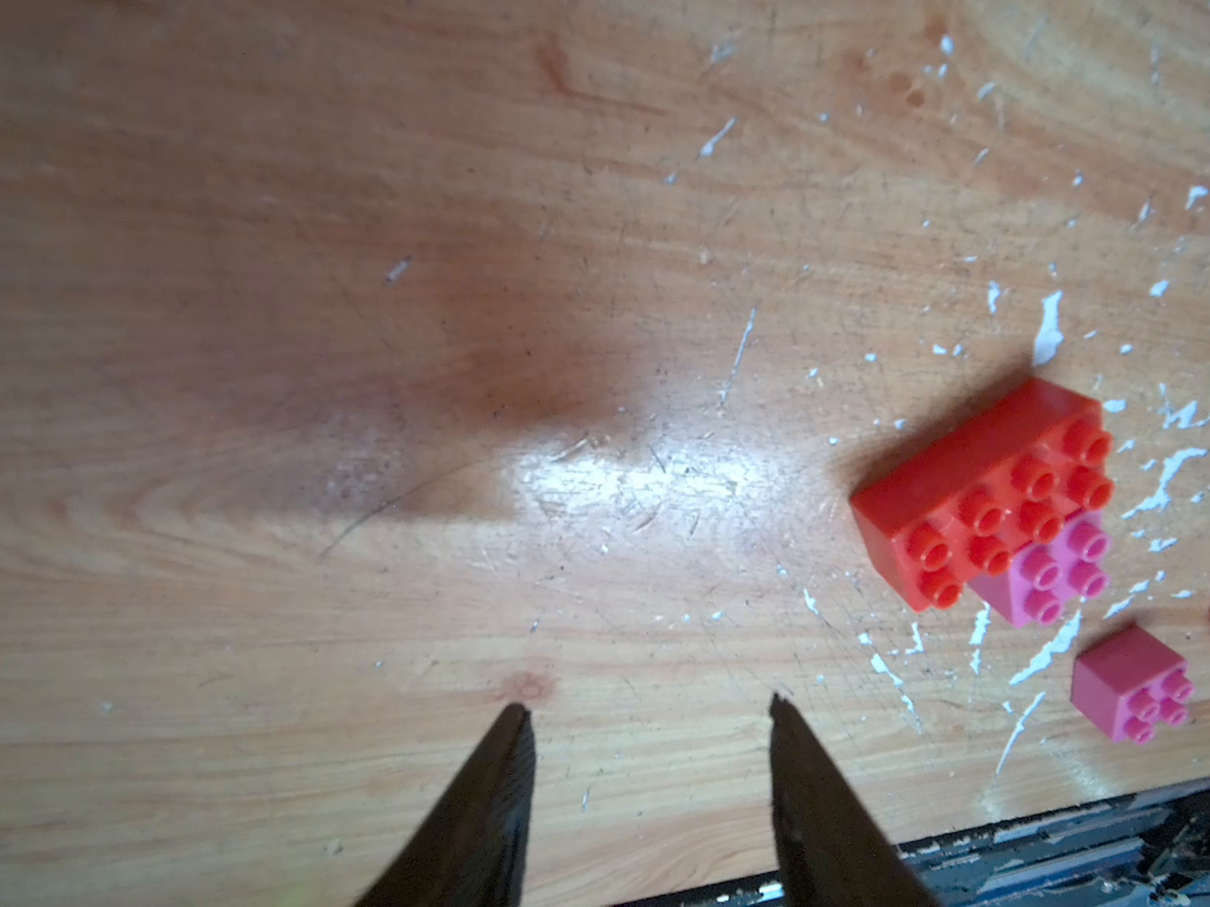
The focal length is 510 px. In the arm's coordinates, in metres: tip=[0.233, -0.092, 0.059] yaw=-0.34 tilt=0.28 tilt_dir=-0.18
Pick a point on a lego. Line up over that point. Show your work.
Lego: pixel (1130, 682)
Where the gripper would land: (597, 570)
Offset right in the image ~ 0.207 m
Offset up in the image ~ -0.082 m
Image right, in the arm's axes = (cos(yaw), sin(yaw)) = (cos(-0.34), sin(-0.34)) = (0.943, -0.333)
Image up, in the arm's axes = (-sin(yaw), cos(yaw)) = (0.333, 0.943)
Move = offset right * image right + offset up * image up = 0.207 * (0.943, -0.333) + (-0.082) * (0.333, 0.943) = (0.168, -0.146) m
Target = tip + move = (0.233, -0.092) + (0.168, -0.146) = (0.401, -0.238) m
Length of the move = sqrt(0.168**2 + (-0.146)**2) = 0.223 m
Lined up to begin with (within 0.02 m)? 0.223 >= 0.02, so no
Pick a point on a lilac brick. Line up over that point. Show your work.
Lilac brick: pixel (1055, 571)
Where the gripper would land: (597, 570)
Offset right in the image ~ 0.130 m
Offset up in the image ~ -0.009 m
Image right, in the arm's axes = (cos(yaw), sin(yaw)) = (cos(-0.34), sin(-0.34)) = (0.943, -0.333)
Image up, in the arm's axes = (-sin(yaw), cos(yaw)) = (0.333, 0.943)
Move = offset right * image right + offset up * image up = 0.130 * (0.943, -0.333) + (-0.009) * (0.333, 0.943) = (0.120, -0.052) m
Target = tip + move = (0.233, -0.092) + (0.120, -0.052) = (0.353, -0.144) m
Length of the move = sqrt(0.120**2 + (-0.052)**2) = 0.131 m
Lined up to begin with (within 0.02 m)? 0.131 >= 0.02, so no
